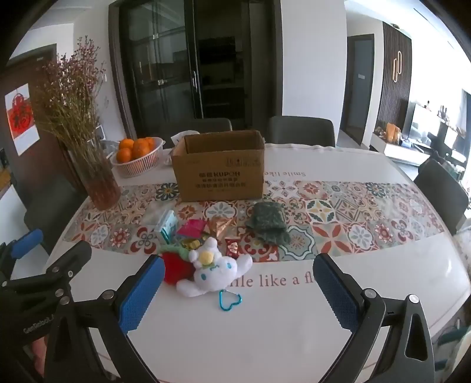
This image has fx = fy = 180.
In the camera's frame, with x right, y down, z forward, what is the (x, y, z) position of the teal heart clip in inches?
0.0, 7.2, 11.8
